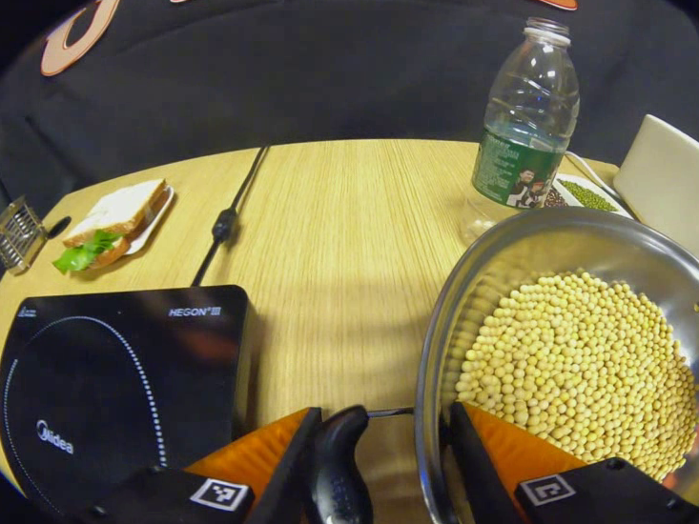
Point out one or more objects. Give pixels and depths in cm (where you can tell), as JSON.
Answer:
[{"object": "sandwich plate", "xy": [113, 220]}, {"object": "black induction cooktop", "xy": [118, 382]}, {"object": "plastic bottle", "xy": [528, 125], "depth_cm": 15.4}, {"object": "wooden table", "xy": [338, 220], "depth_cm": 27.9}, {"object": "black loop handle", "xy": [338, 496]}, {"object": "steel pot", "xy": [471, 296]}]

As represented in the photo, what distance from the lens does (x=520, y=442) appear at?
8.5 cm

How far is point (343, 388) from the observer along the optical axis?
16.7 cm

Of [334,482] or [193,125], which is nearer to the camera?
[334,482]

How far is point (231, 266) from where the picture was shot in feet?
0.799

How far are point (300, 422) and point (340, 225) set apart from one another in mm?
196

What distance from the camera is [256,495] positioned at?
2.47 inches

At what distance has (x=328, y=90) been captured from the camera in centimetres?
36.4

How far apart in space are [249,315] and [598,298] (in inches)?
9.76

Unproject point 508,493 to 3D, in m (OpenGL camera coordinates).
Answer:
(0.045, -0.077, -0.055)

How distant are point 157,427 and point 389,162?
0.371 m

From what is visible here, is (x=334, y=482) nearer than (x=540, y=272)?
Yes

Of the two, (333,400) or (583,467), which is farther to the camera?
(333,400)

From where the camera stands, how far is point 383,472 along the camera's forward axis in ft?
0.424

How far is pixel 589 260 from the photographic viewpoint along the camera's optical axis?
7.05 inches

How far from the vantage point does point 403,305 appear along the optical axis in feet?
0.690

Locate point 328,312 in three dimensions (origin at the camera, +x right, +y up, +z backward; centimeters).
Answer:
(-1.5, -3.9, -20.8)
